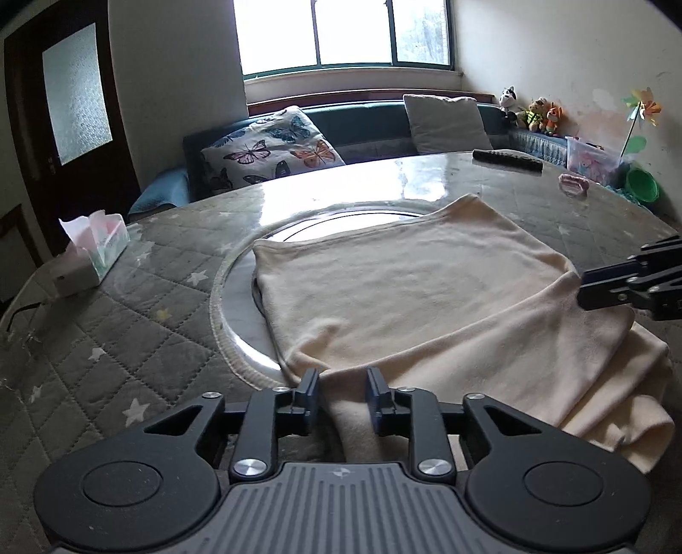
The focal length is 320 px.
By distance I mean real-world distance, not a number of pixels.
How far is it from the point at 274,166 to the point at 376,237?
1.249 metres

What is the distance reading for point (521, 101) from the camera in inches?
75.56

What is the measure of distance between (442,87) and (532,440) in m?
3.272

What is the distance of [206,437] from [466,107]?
2.340m

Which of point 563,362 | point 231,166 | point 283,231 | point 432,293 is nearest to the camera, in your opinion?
point 563,362

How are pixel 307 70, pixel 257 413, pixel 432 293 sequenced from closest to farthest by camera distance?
pixel 257 413 < pixel 432 293 < pixel 307 70

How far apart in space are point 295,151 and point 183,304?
4.587ft

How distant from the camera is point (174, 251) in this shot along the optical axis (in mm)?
368

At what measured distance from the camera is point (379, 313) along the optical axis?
245mm

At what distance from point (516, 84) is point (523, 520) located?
2.943 metres

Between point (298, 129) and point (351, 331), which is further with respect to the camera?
point (298, 129)

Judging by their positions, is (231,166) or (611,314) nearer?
(611,314)

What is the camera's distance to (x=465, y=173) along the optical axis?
1.721 feet

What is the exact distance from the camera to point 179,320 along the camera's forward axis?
257 millimetres

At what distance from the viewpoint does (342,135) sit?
1759 mm

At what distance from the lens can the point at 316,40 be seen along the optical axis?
1.996m

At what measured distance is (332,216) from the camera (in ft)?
1.306

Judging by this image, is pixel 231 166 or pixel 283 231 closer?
pixel 283 231

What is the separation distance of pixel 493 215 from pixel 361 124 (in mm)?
1730

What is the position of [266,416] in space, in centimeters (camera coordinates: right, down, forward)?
(-2.2, 3.4, 8.7)

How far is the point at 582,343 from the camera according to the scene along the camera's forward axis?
177mm

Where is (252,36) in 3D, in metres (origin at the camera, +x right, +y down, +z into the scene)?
(-0.727, -2.130, 1.816)

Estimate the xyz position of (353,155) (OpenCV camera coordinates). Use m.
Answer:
(0.064, -0.894, 1.820)
